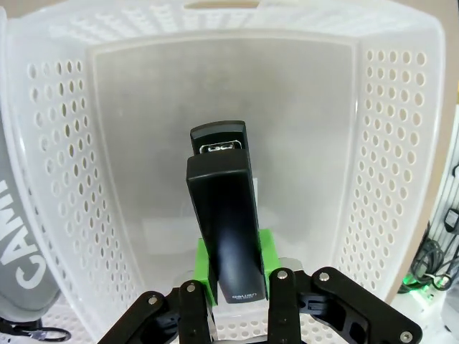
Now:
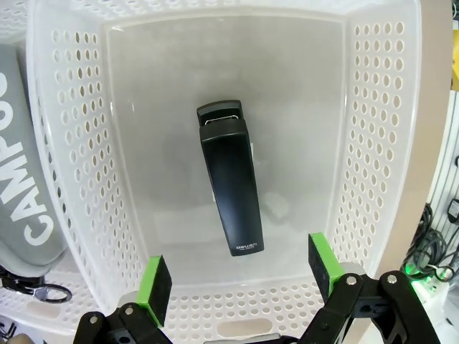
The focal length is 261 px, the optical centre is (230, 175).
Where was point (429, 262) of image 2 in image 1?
[427, 271]
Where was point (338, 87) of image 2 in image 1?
[347, 116]
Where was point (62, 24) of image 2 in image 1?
[38, 54]
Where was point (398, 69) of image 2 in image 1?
[417, 103]
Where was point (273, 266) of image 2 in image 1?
hidden
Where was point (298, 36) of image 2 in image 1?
[307, 60]
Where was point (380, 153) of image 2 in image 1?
[392, 188]
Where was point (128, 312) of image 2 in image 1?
on the gripper
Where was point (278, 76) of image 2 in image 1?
[285, 106]
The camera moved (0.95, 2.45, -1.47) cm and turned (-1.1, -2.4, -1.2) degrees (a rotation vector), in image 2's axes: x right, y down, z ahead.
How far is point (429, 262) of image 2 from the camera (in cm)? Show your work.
Match in image 1: (427, 271)
Lens distortion: too large to triangulate
Depth ≈ 44.0 cm
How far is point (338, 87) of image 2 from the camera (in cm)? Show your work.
Match in image 1: (347, 116)
Lens distortion: too large to triangulate
Depth ≈ 18.7 cm
